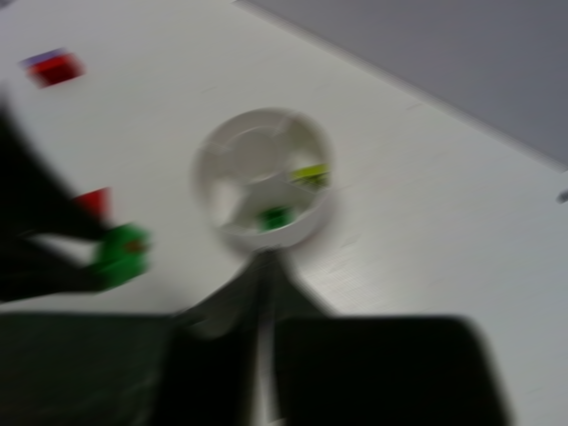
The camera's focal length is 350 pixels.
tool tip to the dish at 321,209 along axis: 15.9 cm
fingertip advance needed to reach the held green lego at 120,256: 3.9 cm
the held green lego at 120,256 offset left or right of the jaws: Left: 9.9 cm
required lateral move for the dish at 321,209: Right
